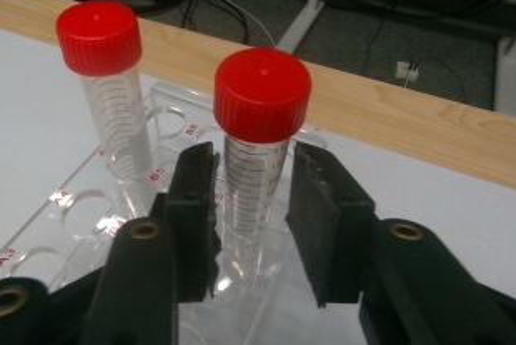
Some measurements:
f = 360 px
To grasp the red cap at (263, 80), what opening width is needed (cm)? Approximately 1.7cm.
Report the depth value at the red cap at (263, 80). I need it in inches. Looks like 2.6in.
